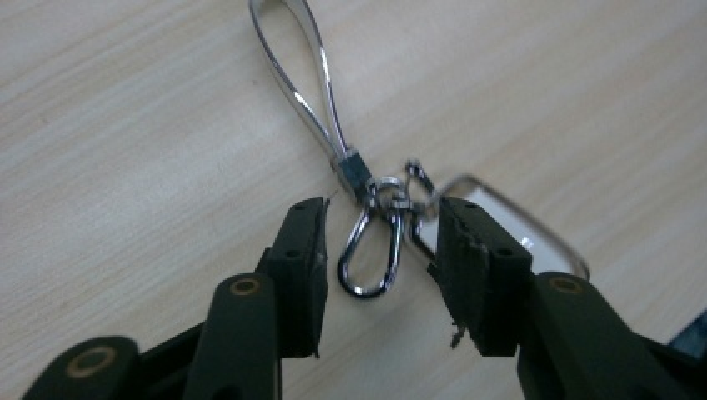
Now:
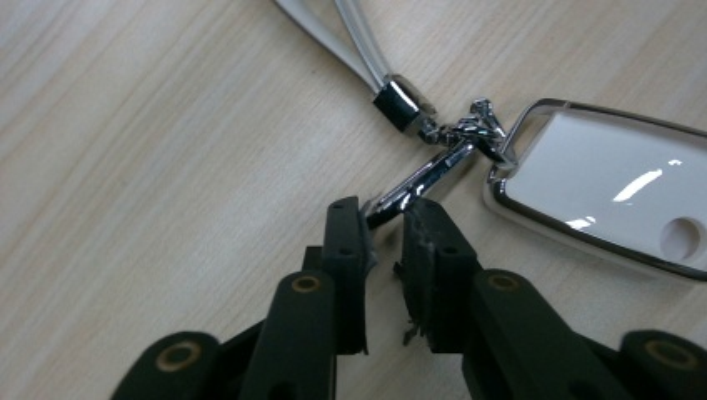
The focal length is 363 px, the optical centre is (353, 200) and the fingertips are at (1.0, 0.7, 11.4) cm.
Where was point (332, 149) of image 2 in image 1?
[251, 151]
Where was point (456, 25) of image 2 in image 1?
[381, 85]
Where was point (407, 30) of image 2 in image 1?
[341, 75]
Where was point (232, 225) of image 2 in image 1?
[142, 189]
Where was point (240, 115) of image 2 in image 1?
[179, 97]
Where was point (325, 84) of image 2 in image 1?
[261, 95]
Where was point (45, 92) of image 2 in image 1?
out of view
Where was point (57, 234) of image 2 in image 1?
out of view
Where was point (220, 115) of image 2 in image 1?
[160, 91]
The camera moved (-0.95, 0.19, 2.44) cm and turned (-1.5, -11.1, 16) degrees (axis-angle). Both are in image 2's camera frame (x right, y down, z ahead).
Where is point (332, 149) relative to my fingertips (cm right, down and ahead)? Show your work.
In image 1: (251, 151)
Lens distortion: small
With the camera's turn undone = (251, 151) rotated by (1.5, 11.1, -16) degrees = (312, 163)
Parallax in x = 312 − 332 = -20 px
Pixels from centre = 312 − 353 = -41 px
Depth = (focal length × move right − pixels from centre × move ahead) / parallax = (363 × (-0.95) − (-41) × 2.44) / (-20) = (-344.85 − (-100.04)) / (-20) = -244.81 / (-20) = 12.2 cm
Right of the camera = (x − centre x) × depth / focal length = (332 − 353) × 12.2 / 363 = -0.7 cm
Down from the camera = (y − centre y) × depth / focal length = (149 − 200) × 12.2 / 363 = -1.7 cm
Offset = (right, down, depth) − fingertips = (-0.7, -1.7, 12.2) − (1.0, 0.7, 11.4) = (-1.7, -2.4, 0.8) cm
Between the fingers? no
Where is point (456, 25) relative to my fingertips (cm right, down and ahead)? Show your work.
In image 1: (381, 85)
Lens distortion: small
With the camera's turn undone = (381, 85) rotated by (1.5, 11.1, -16) degrees = (417, 58)
Parallax in x = 417 − 456 = -39 px
Pixels from centre = 417 − 353 = 64 px
Depth = (focal length × move right − pixels from centre × move ahead) / parallax = (363 × (-0.95) − 64 × 2.44) / (-39) = (-344.85 − 156.16) / (-39) = -501.01 / (-39) = 12.8 cm
Right of the camera = (x − centre x) × depth / focal length = (456 − 353) × 12.8 / 363 = 3.6 cm
Down from the camera = (y − centre y) × depth / focal length = (25 − 200) × 12.8 / 363 = -6.2 cm
Offset = (right, down, depth) − fingertips = (3.6, -6.2, 12.8) − (1.0, 0.7, 11.4) = (2.6, -6.9, 1.4) cm
Between the fingers? no
